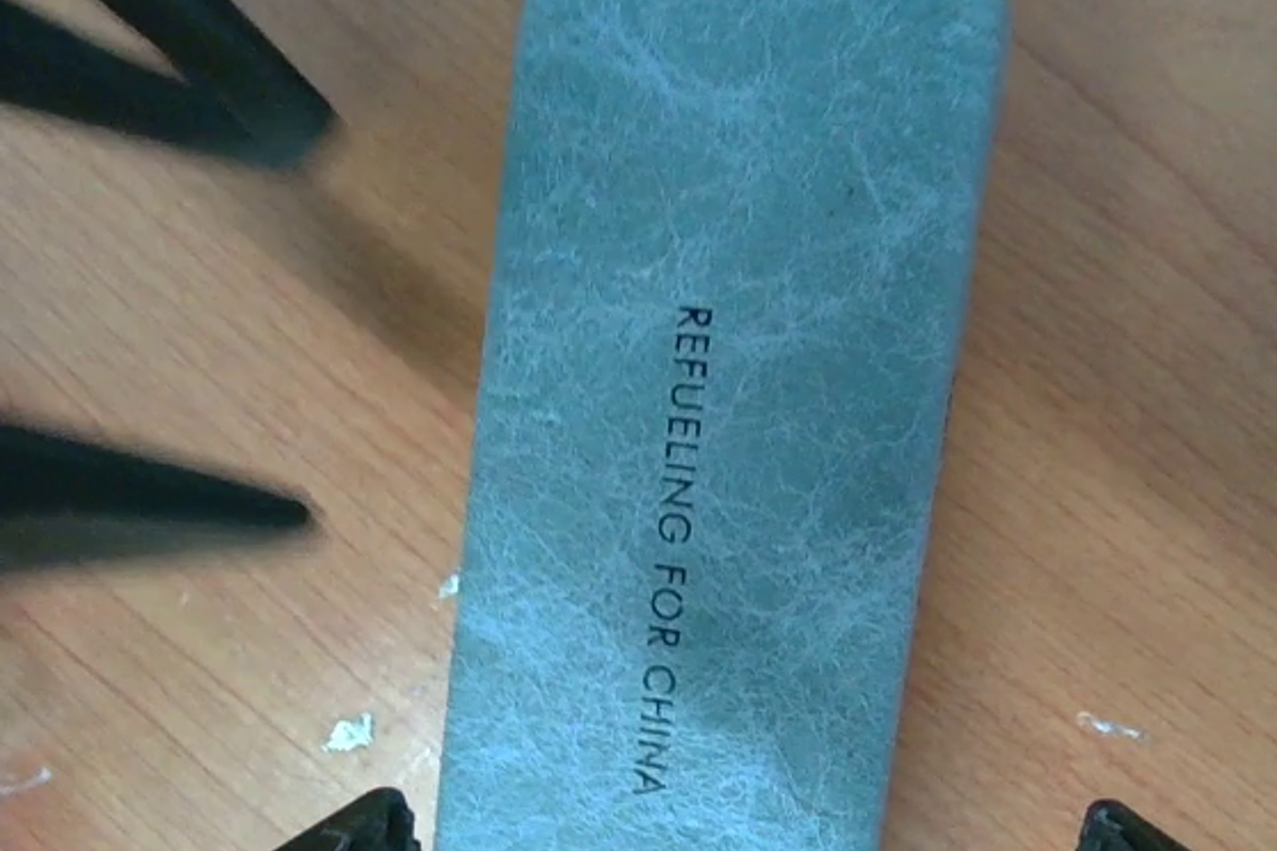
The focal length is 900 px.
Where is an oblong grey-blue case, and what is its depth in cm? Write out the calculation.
Location: (744, 163)
Endpoints: (473, 486), (922, 543)
Size in pixels = √((922 − 473)² + (543 − 486)²) = 453 px
Physical size ≈ 6.2 cm
Distance = focal length × physical size / size in pixels = 900 × 6.2 / 453 = 12.3 cm
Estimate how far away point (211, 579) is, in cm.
17.7
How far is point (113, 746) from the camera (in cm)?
18.7
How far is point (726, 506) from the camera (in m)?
0.116
